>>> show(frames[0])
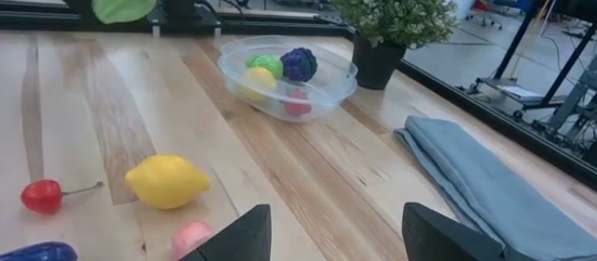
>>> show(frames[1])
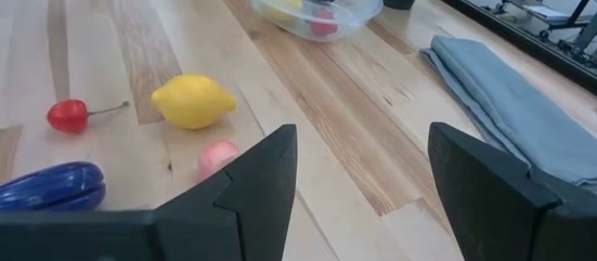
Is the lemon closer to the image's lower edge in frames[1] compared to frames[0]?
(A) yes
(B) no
(B)
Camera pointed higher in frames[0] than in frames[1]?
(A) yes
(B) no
(A)
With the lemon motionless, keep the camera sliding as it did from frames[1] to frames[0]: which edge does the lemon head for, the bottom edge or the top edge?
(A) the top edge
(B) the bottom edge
(B)
